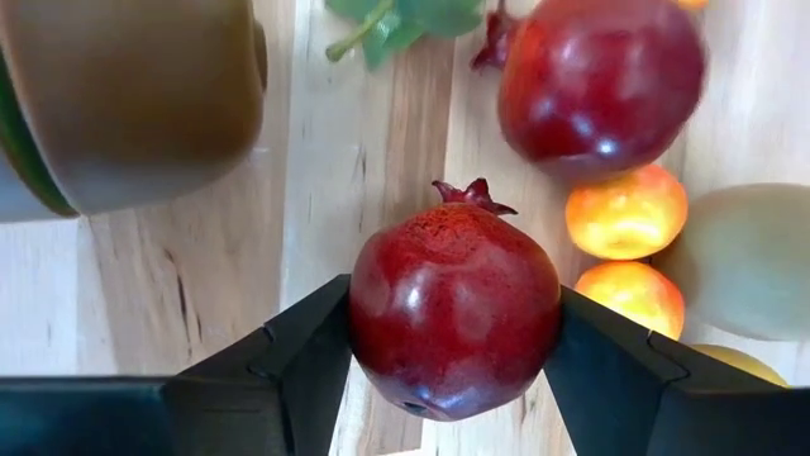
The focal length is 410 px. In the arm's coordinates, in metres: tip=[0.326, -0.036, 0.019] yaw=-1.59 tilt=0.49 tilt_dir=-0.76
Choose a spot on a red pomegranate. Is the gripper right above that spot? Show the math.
Red pomegranate: at (453, 308)
Going straight down, the gripper lands at: (445, 303)
Error right in the picture ≈ -0.011 m
Error up in the picture ≈ 0.004 m
Picture right, in the arm's axes = (cos(yaw), sin(yaw)) = (cos(-1.59), sin(-1.59)) = (-0.019, -1.000)
Picture up, in the arm's axes = (-sin(yaw), cos(yaw)) = (1.000, -0.019)
Move = error right × picture right + error up × picture up = -0.011 × (-0.019, -1.000) + 0.004 × (1.000, -0.019) = (0.004, 0.011) m
New position = tip + move = (0.326, -0.036) + (0.004, 0.011) = (0.330, -0.025) m
Distance to move = √(0.004² + 0.011²) = 0.012 m
Lined up (within 0.02 m)? 0.012 < 0.02, so yes
